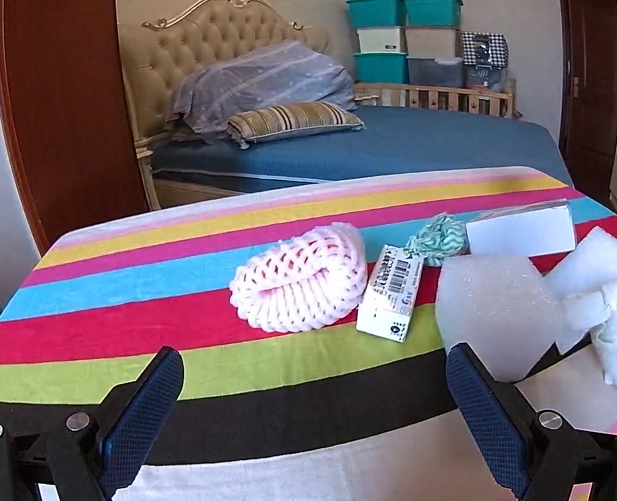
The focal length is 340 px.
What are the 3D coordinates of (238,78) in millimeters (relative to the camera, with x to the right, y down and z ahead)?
(-373, -913, 1628)

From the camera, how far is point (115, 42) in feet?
1.739

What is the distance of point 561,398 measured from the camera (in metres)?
0.149

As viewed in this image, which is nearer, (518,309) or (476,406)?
(476,406)

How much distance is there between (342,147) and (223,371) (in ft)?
3.701

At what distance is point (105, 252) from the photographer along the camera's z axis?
1.190 feet

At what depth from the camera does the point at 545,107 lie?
300.4 centimetres

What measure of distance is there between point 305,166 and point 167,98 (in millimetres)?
1133

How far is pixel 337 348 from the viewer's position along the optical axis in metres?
0.215

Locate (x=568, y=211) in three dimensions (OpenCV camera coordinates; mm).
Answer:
(188, -30, 194)

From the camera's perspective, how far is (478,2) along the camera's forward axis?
9.296ft

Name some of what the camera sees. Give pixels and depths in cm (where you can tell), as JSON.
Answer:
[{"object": "small barcode box", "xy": [392, 293], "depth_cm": 21.7}, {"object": "pink foam net", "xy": [300, 276]}]

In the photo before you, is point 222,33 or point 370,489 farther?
point 222,33

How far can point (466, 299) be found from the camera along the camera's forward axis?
16.7 centimetres

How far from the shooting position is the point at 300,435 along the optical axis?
0.161 metres

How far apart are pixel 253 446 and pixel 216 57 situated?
232.0 centimetres

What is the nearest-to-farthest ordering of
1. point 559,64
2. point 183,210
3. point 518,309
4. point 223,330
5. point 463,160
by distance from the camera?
point 518,309, point 223,330, point 183,210, point 463,160, point 559,64

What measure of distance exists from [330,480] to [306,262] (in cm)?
12.5
